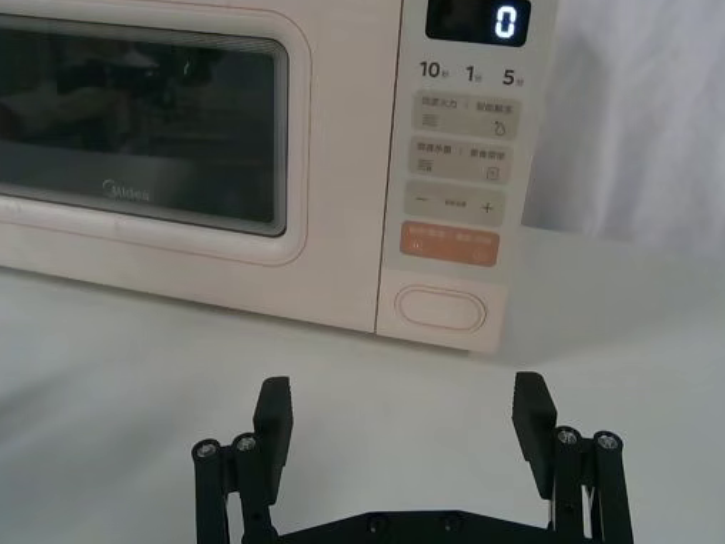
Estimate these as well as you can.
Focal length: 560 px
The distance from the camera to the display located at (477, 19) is twenty-nine centimetres.
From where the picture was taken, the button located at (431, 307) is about thirty-six centimetres away.
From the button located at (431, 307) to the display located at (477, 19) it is eighteen centimetres.
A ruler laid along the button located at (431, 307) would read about six centimetres.
